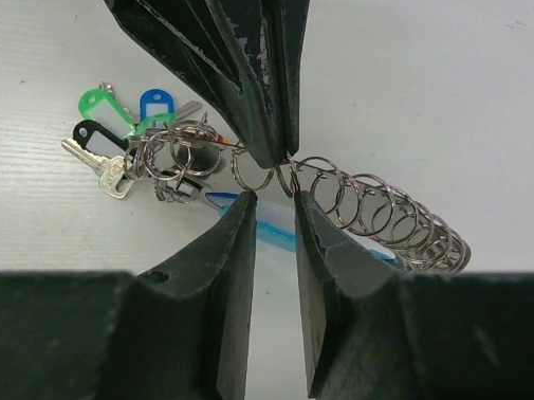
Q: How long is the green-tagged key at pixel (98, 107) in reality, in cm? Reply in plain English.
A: Judging from the image, the green-tagged key at pixel (98, 107) is about 4.0 cm long.
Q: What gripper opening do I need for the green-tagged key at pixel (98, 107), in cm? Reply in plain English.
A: The physical width of the green-tagged key at pixel (98, 107) comes out to 1.9 cm.
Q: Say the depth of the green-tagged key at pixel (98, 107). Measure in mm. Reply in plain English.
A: In camera coordinates, the green-tagged key at pixel (98, 107) has a depth of 270 mm.
